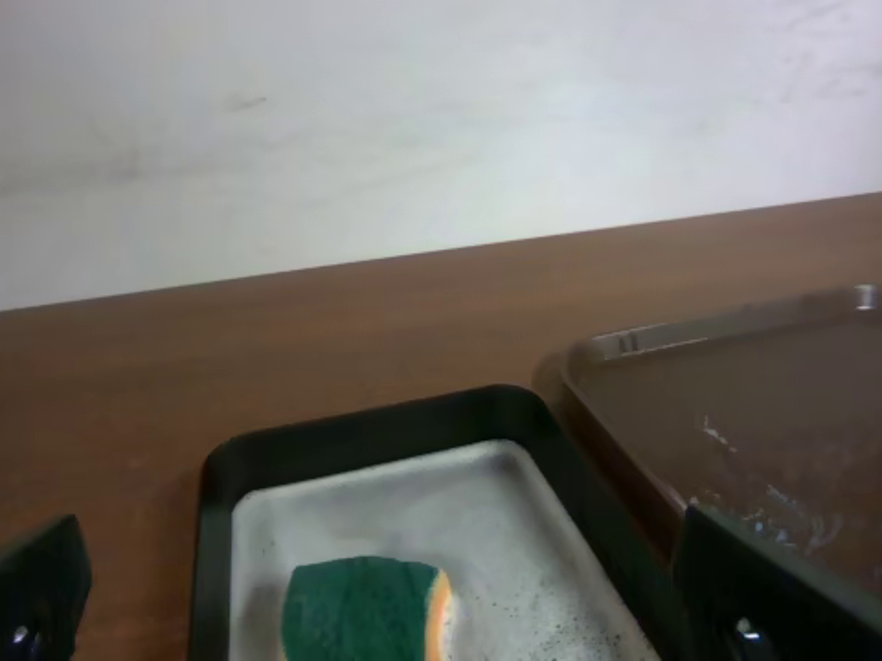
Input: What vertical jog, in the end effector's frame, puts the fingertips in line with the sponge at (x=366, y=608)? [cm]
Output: You'd move 12.8 cm down.
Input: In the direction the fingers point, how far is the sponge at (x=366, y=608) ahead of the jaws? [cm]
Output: 9.1 cm ahead.
